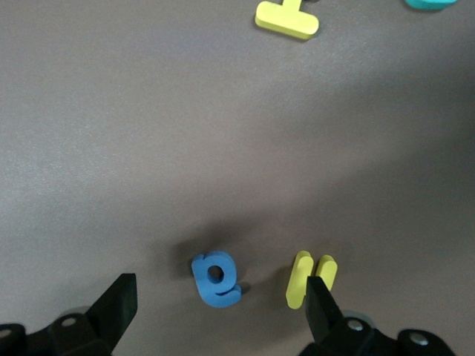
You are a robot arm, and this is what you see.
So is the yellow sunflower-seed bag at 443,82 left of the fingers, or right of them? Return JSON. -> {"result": null}
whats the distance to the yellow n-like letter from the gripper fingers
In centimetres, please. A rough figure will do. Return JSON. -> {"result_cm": 4}
